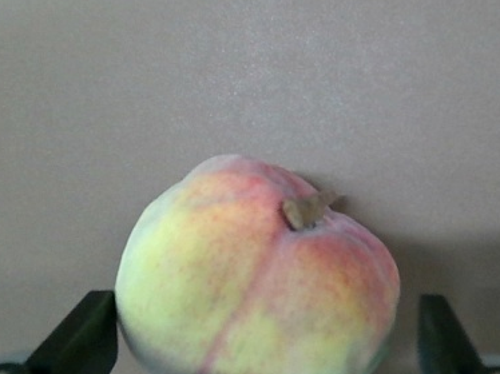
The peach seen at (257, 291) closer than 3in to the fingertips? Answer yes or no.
yes
